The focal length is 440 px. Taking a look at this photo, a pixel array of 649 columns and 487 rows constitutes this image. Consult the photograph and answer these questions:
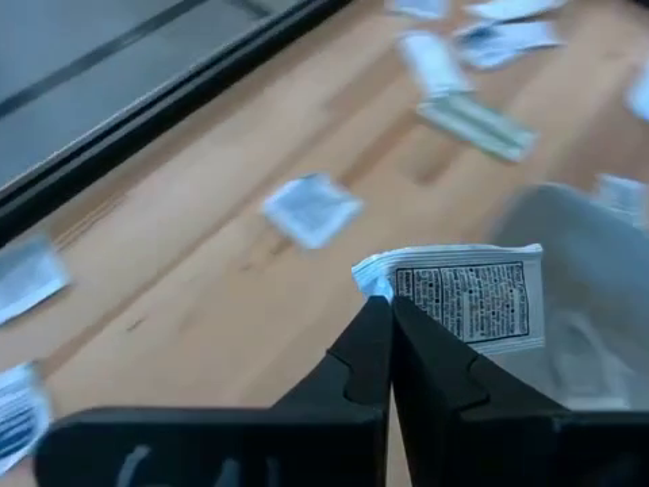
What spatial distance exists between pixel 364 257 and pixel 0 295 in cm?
22.5

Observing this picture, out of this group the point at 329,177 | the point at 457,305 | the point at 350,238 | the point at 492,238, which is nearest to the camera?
the point at 457,305

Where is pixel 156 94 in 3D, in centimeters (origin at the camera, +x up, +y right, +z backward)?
(11.4, -12.8, -34.3)

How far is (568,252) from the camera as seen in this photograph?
0.783 ft

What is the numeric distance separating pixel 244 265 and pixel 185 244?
43 millimetres

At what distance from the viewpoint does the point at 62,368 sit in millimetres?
257

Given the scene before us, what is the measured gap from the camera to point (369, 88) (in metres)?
0.363

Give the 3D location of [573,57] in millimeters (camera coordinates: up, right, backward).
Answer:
(169, 226, -381)

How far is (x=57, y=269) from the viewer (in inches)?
11.28

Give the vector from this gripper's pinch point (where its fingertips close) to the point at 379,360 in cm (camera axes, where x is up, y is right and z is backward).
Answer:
(0.1, -0.9, 3.6)

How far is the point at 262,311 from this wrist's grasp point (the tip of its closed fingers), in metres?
0.172

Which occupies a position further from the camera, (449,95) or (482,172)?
(449,95)

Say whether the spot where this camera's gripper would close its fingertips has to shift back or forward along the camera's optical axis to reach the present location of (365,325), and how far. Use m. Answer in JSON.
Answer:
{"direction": "back", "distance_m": 0.020}

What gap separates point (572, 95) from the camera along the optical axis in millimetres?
358

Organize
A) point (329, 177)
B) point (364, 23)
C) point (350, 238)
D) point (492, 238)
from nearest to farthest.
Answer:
1. point (492, 238)
2. point (350, 238)
3. point (329, 177)
4. point (364, 23)

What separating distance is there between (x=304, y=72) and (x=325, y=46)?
0.037 m

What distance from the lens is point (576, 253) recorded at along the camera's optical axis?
236 millimetres

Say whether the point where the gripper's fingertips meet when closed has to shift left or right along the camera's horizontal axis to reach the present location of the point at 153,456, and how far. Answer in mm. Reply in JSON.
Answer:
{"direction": "left", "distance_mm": 31}

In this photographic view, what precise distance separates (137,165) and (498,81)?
29.8 centimetres

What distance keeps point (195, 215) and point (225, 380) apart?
0.115 metres

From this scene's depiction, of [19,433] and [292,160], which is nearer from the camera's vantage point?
[19,433]

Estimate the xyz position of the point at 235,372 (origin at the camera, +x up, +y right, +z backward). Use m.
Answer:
(-0.074, -0.050, -0.253)

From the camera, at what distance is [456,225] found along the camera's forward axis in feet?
0.975

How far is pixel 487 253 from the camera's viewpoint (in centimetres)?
11.2

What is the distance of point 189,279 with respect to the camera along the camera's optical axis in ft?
0.926

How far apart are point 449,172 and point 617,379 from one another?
171 mm

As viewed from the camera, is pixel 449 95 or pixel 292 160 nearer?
pixel 292 160
